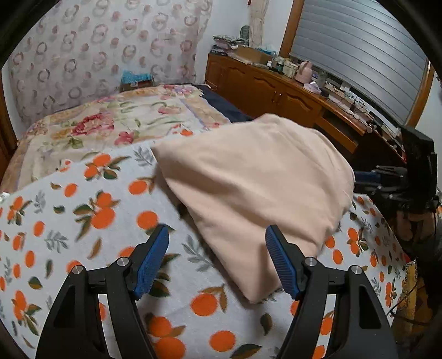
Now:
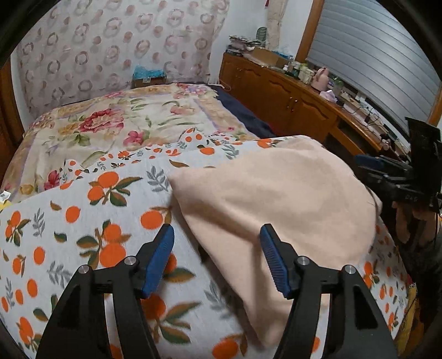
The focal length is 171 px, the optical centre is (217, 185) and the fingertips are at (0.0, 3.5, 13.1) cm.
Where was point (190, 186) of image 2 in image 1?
[170, 152]
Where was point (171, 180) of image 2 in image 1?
[153, 148]
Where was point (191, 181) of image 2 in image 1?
[170, 147]
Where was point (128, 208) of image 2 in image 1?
[118, 180]
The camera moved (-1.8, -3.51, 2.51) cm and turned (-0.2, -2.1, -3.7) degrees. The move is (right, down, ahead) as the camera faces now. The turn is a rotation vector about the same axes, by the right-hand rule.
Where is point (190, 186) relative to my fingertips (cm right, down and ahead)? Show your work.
Match in image 1: (170, 152)
Lens distortion: small
Corrected for the turn = (170, 152) rotated by (0.2, 2.1, 3.7) degrees = (179, 149)
Shift in y = 149 - 186 = -37 px
Pixels from centre = 149 - 185 = -36 px
Depth = (focal length * move down - pixels from centre * move ahead) / shift = (171 * (-3.51) - (-36) * 2.51) / (-37) = (-600.21 - (-90.36)) / (-37) = -509.85 / (-37) = 13.8 cm
Right of the camera = (x - centre x) * depth / focal length = (190 - 217) * 13.8 / 171 = -2.2 cm
Down from the camera = (y - centre y) * depth / focal length = (186 - 185) * 13.8 / 171 = 0.1 cm
Offset = (right, down, depth) - fingertips = (-2.2, 0.1, 13.8) - (0.0, 3.5, 13.1) = (-2.2, -3.4, 0.7) cm
Would the fingertips close on that exact spot? no
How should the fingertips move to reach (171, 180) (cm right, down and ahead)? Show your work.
Match in image 1: (153, 148)
Lens distortion: small
Corrected for the turn = (153, 148) rotated by (0.2, 2.1, 3.7) degrees = (162, 144)
Shift in y = 144 - 180 = -36 px
Pixels from centre = 144 - 185 = -41 px
Depth = (focal length * move down - pixels from centre * move ahead) / shift = (171 * (-3.51) - (-41) * 2.51) / (-36) = (-600.21 - (-102.91)) / (-36) = -497.3 / (-36) = 13.8 cm
Right of the camera = (x - centre x) * depth / focal length = (171 - 217) * 13.8 / 171 = -3.7 cm
Down from the camera = (y - centre y) * depth / focal length = (180 - 185) * 13.8 / 171 = -0.4 cm
Offset = (right, down, depth) - fingertips = (-3.7, -0.4, 13.8) - (0.0, 3.5, 13.1) = (-3.7, -3.9, 0.7) cm
Would the fingertips close on that exact spot? no
